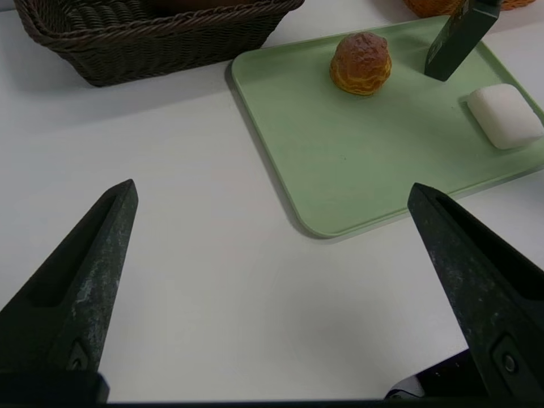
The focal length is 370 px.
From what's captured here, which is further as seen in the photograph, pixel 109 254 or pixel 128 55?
pixel 128 55

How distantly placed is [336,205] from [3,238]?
1.101 ft

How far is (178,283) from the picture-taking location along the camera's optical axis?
339 mm

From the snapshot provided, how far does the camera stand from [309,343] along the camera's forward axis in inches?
13.17

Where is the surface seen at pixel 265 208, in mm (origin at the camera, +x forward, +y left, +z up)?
(389, 8, -5)

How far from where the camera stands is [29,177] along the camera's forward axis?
1.183 ft

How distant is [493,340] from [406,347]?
0.291m

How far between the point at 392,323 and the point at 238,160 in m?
0.230

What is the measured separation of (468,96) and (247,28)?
0.302 meters

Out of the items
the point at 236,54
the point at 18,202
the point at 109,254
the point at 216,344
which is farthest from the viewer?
the point at 236,54

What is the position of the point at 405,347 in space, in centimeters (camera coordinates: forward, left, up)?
(34.8, -12.4, -13.4)

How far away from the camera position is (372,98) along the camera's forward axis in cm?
48.3

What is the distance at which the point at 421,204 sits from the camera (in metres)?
0.119

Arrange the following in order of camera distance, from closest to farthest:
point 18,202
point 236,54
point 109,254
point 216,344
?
point 109,254 < point 216,344 < point 18,202 < point 236,54

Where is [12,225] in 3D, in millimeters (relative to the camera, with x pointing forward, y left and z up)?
(336, 253, -21)

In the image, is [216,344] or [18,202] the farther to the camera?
[18,202]

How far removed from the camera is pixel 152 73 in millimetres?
439

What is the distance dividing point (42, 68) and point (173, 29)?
19.3cm

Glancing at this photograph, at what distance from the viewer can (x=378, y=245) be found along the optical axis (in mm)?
392

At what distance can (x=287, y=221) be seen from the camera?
38.7 centimetres

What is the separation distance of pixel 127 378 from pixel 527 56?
68.6cm

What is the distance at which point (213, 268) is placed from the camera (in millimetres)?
351
